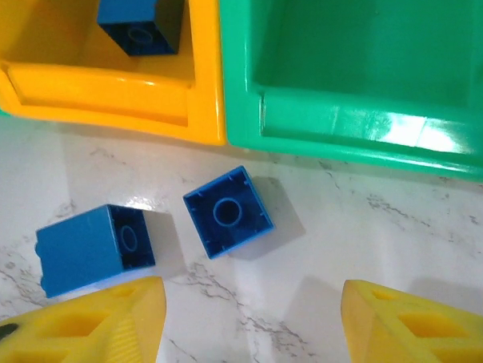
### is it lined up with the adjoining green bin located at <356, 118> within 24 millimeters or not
No

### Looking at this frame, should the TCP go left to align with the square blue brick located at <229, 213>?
Yes

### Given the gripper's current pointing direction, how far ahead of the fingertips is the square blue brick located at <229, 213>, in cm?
5.6 centimeters

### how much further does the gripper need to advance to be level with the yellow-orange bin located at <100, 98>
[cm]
7.4 centimeters

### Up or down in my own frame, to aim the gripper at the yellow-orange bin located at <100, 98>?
Up

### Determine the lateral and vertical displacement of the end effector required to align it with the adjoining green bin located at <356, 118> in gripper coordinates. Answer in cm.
3.8 centimeters to the right; 4.1 centimeters up

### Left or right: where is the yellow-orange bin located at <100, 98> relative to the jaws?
Left

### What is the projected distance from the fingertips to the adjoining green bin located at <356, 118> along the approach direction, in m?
0.047 meters

